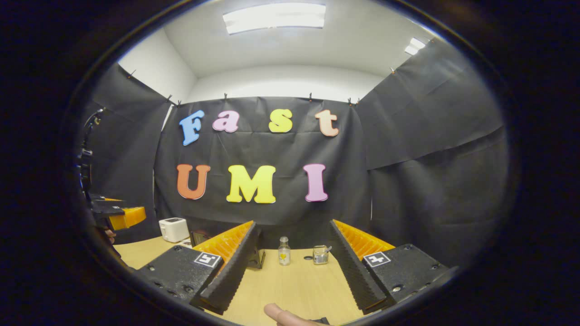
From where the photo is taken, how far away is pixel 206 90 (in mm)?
1750

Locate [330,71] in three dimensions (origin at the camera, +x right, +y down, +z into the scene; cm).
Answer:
(66.9, -180.8, 191.6)

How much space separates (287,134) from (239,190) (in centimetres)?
62.4

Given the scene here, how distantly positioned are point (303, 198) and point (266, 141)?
1.900ft

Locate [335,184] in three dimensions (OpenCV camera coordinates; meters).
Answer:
(0.343, 0.163, 1.071)

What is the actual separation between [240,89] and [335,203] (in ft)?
6.609

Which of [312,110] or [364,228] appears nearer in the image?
[364,228]

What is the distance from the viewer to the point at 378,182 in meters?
0.952

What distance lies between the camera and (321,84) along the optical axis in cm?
179.7

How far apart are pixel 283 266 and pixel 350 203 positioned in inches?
28.17

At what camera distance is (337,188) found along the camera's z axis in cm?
106.3

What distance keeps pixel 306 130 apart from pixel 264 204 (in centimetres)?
74.3

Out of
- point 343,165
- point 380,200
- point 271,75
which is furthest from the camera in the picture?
point 271,75

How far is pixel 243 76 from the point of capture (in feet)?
5.999

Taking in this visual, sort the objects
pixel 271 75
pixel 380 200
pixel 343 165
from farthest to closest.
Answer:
pixel 271 75 → pixel 343 165 → pixel 380 200

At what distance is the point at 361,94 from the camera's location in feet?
5.840

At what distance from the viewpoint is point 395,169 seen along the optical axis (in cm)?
79.2

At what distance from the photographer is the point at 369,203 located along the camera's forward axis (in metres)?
1.021

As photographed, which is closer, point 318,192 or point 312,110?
point 318,192

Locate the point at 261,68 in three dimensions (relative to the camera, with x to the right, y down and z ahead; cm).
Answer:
(-48.9, -184.8, 189.1)

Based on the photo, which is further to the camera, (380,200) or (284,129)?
(284,129)

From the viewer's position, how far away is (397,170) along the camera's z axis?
77.0cm

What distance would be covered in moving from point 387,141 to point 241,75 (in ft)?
7.518
